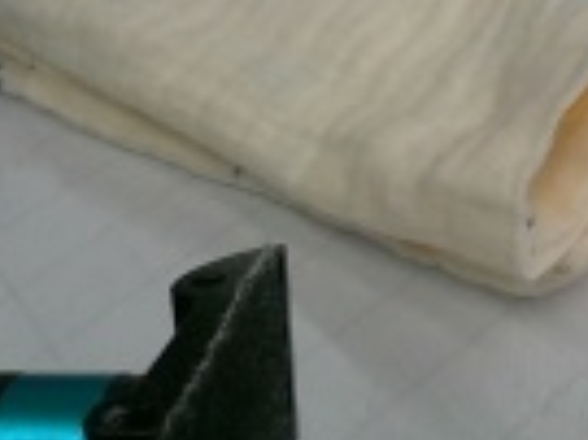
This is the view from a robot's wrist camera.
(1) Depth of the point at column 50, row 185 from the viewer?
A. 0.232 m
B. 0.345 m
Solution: A
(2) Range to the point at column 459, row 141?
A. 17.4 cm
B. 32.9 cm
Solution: A
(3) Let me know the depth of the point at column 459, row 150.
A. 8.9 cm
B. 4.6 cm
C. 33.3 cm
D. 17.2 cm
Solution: D
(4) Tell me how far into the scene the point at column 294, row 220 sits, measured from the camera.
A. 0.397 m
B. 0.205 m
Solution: B
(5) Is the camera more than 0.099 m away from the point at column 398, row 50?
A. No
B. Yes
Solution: B
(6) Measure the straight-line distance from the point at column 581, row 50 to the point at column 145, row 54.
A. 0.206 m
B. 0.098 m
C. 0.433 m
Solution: B
